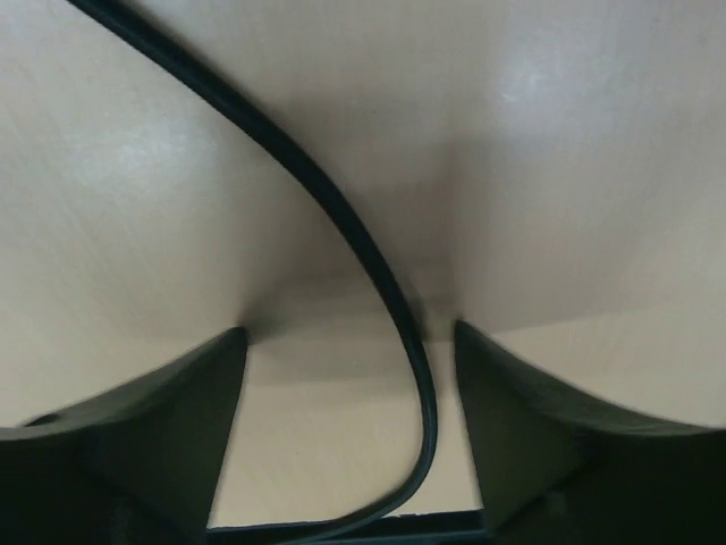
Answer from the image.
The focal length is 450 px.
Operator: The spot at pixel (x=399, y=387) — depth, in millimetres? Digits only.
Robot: 167
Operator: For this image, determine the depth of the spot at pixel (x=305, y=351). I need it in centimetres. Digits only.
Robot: 15.4
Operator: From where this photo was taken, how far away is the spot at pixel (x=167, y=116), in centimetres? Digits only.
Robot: 10.3
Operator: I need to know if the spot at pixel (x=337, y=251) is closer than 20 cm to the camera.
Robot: yes
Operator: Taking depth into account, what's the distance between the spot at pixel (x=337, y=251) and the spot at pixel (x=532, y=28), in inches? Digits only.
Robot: 2.8
